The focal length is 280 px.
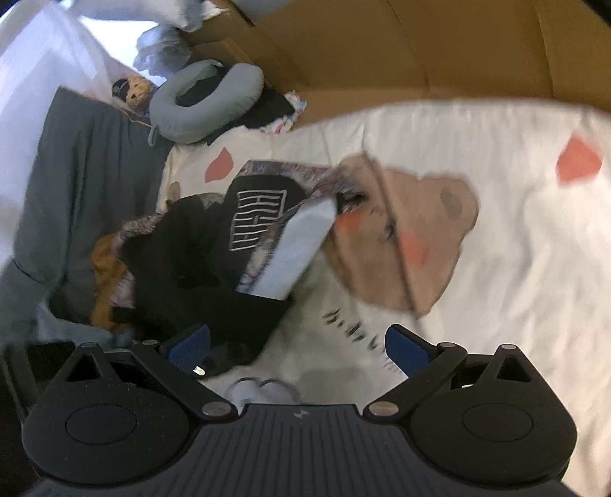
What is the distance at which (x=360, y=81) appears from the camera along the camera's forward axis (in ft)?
1.551

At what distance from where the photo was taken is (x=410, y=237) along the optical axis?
0.908 feet

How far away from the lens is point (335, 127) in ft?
1.403

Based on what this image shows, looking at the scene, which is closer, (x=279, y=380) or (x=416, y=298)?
(x=416, y=298)

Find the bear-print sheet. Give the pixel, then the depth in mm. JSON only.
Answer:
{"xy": [497, 268], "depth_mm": 212}

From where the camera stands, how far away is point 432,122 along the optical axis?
0.323 meters

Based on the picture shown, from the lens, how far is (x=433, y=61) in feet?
1.058

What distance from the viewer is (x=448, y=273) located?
0.239 meters

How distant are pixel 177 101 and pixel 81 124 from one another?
0.273m

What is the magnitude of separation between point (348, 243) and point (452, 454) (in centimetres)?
28.8

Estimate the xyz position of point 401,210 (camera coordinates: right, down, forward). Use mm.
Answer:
(106, -53, 295)

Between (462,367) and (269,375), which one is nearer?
(462,367)

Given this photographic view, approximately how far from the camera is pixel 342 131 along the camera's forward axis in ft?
1.357

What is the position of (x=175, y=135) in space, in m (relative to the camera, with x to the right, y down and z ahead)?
(-0.291, -0.282, 0.560)

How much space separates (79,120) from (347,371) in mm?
821

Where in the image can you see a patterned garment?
(272, 243)

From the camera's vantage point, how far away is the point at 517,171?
228 millimetres

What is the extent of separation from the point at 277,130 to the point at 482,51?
1.376 feet

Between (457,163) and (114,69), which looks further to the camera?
(114,69)
